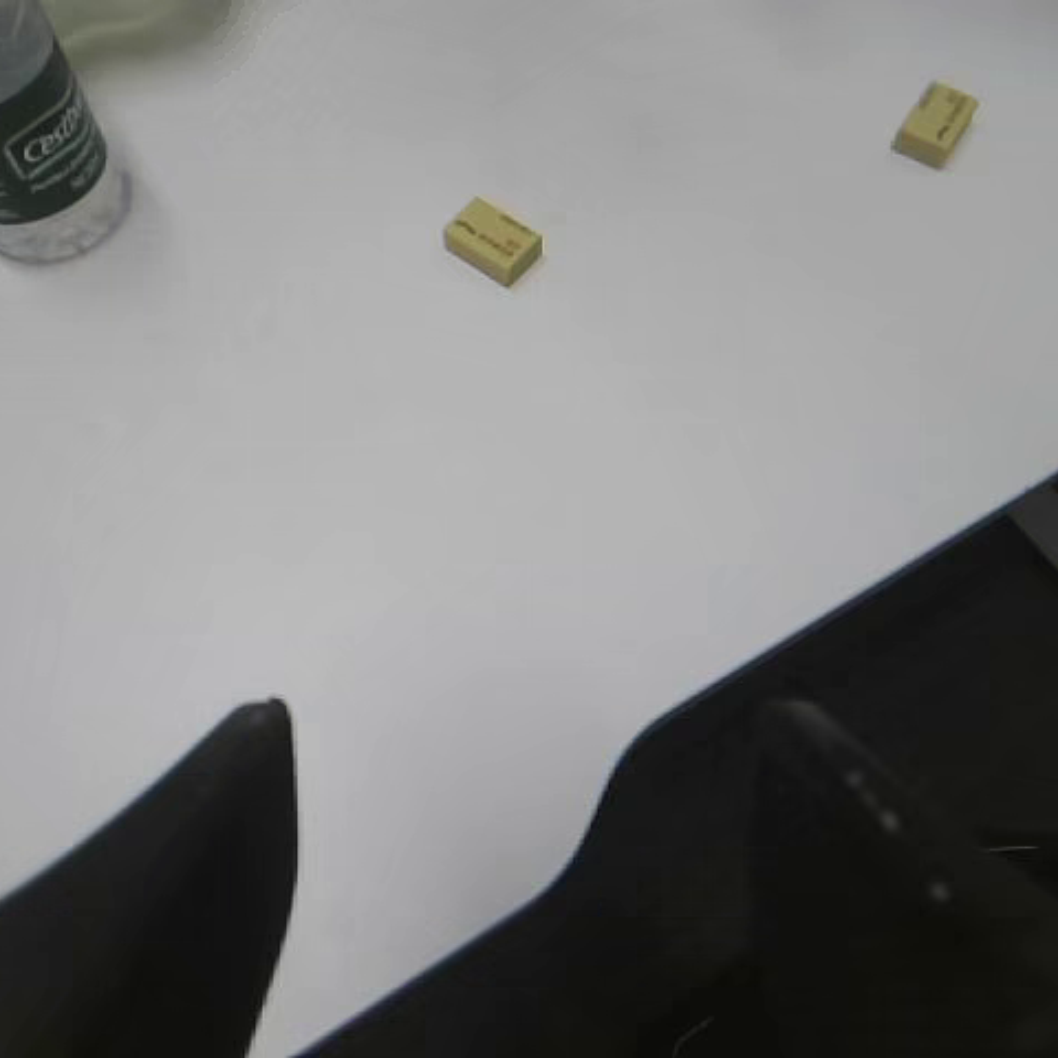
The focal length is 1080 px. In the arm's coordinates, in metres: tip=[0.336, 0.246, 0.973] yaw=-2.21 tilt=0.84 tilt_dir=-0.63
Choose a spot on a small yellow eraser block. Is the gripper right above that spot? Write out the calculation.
Small yellow eraser block: pixel (483, 236)
Going straight down, the gripper lands at: (512, 1020)
Offset right in the image ≈ -0.013 m
Offset up in the image ≈ 0.243 m
Image right, in the arm's axes = (cos(yaw), sin(yaw)) = (cos(-2.21), sin(-2.21)) = (-0.597, -0.803)
Image up, in the arm's axes = (-sin(yaw), cos(yaw)) = (0.803, -0.597)
Move = offset right × image right + offset up × image up = -0.013 × (-0.597, -0.803) + 0.243 × (0.803, -0.597) = (0.203, -0.135) m
New position = tip + move = (0.336, 0.246) + (0.203, -0.135) = (0.539, 0.111) m
Distance to move = √(0.203² + (-0.135)²) = 0.244 m
Lined up (within 0.02 m)? 0.244 ≥ 0.02, so no
